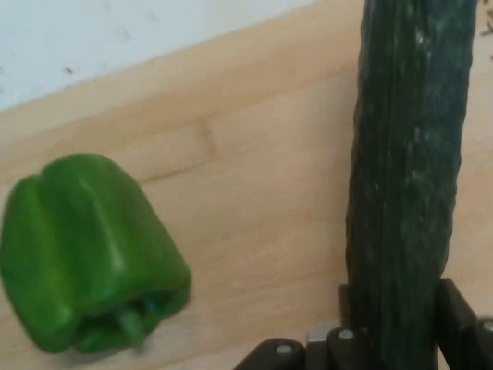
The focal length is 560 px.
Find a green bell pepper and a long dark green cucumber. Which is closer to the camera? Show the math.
Green bell pepper: pixel (88, 254), depth ≈ 22.9 cm
Long dark green cucumber: pixel (407, 166), depth ≈ 16.5 cm
Comparison: 16.5 < 22.9
Answer: long dark green cucumber
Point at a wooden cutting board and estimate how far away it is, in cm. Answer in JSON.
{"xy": [259, 185], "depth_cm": 28.5}
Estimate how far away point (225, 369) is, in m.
0.268
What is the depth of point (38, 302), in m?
0.231
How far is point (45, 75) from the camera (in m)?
0.332
